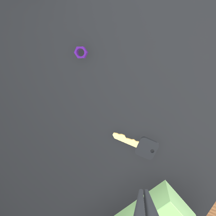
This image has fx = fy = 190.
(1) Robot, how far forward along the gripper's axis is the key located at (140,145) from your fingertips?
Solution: 0.068 m
